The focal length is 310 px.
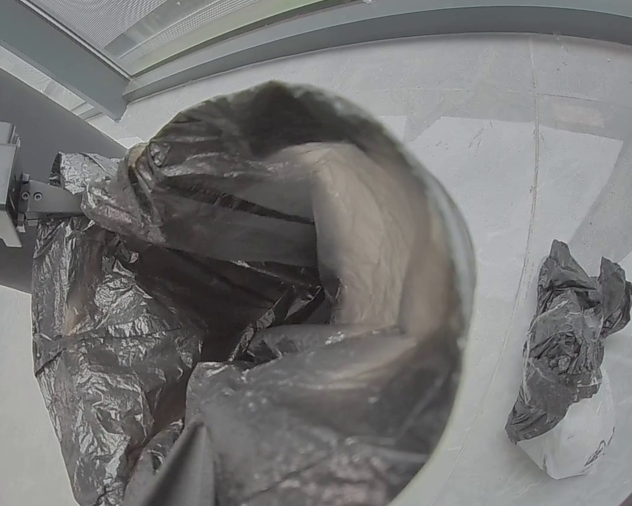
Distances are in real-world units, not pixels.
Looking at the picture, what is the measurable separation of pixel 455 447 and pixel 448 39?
1.762 feet

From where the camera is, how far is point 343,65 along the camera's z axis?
504 mm

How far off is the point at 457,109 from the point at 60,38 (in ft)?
3.658

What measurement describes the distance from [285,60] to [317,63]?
85 millimetres

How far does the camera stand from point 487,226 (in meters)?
0.341

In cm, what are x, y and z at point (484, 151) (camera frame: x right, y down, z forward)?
(21.3, -12.0, 36.8)

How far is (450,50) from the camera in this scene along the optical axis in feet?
1.395

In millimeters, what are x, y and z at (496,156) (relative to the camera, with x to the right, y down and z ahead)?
(224, -112, 361)

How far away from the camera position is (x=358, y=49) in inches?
19.62

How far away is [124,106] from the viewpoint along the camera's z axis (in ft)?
2.919

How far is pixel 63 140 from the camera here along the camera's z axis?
29.2 cm

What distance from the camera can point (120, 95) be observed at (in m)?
0.862

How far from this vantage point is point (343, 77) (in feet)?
1.624

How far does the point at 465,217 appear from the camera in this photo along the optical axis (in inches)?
13.96

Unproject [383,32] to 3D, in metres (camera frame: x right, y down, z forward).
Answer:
(0.134, -0.362, 0.465)

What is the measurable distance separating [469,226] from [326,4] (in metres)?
0.479

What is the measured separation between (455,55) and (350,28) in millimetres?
181

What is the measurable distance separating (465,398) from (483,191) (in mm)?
223
